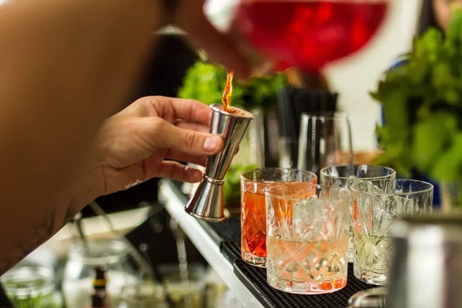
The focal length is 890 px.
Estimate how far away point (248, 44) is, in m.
0.633
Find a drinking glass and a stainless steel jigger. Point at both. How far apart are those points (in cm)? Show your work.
Drinking glass: pixel (307, 238), depth ~ 78.9 cm
Stainless steel jigger: pixel (218, 163), depth ~ 84.0 cm
Offset in the image plane ~ 10.4 cm
Depth offset = 84.0 - 78.9 = 5.1 cm
Total distance = sqrt(offset in the image plane**2 + depth offset**2) = sqrt(10.4**2 + 5.1**2) = 11.6 cm
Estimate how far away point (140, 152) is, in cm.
90.7
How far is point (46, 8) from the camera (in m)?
0.574
